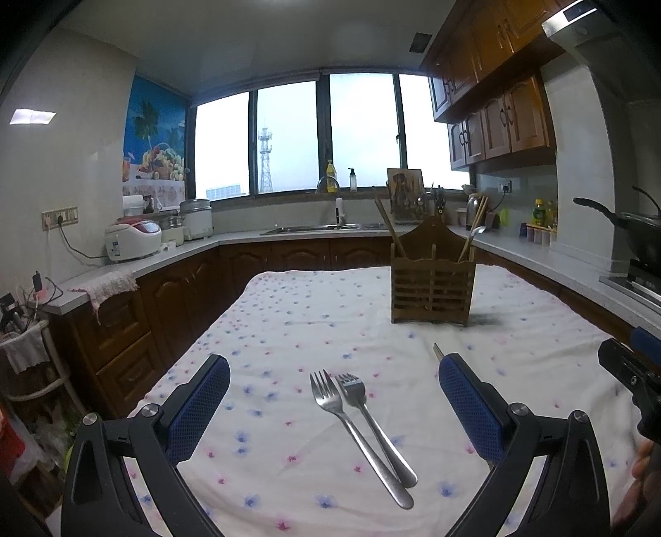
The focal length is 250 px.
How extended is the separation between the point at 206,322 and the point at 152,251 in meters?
0.528

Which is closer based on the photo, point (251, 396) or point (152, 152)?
point (251, 396)

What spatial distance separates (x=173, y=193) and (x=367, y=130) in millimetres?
1844

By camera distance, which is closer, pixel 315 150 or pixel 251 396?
pixel 251 396

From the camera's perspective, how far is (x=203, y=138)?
215.0cm

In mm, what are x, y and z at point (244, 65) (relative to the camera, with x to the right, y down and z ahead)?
(-753, -1843, 1557)

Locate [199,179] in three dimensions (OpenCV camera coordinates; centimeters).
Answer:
(-135.1, -100.6, 224.9)

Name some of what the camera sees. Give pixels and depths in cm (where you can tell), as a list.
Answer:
- rice cooker (132, 240): 102.2 cm
- sink (326, 227)

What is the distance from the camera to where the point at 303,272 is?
2.657ft

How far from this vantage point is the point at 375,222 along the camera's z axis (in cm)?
206.2

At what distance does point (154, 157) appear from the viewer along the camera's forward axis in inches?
63.06

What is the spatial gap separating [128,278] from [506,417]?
108.8cm

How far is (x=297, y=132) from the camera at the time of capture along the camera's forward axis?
211.8cm

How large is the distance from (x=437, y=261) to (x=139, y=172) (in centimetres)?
213.2

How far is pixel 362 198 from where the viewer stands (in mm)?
2051

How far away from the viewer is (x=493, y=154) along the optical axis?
49.12 inches

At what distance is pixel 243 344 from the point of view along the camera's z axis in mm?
392

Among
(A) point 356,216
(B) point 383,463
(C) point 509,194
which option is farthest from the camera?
(A) point 356,216
